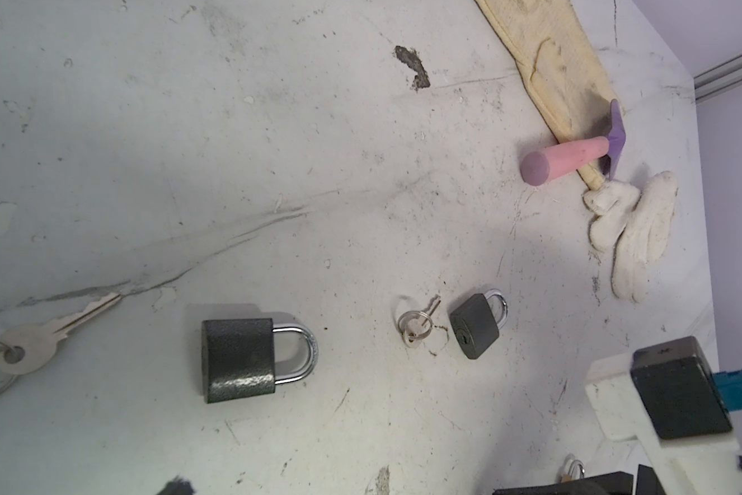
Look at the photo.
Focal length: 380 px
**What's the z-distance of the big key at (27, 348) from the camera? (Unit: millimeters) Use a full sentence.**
In camera coordinates, the big key at (27, 348) has a depth of 130 mm.

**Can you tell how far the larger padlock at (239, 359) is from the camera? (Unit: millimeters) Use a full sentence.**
The distance between the lens and the larger padlock at (239, 359) is 158 mm.

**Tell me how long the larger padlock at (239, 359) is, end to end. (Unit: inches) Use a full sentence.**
The true length of the larger padlock at (239, 359), not its pixel size, is 2.0 in.

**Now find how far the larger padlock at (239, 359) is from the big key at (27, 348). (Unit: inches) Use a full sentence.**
Measured in 3D, the distance from the big key at (27, 348) to the larger padlock at (239, 359) is 2.7 in.

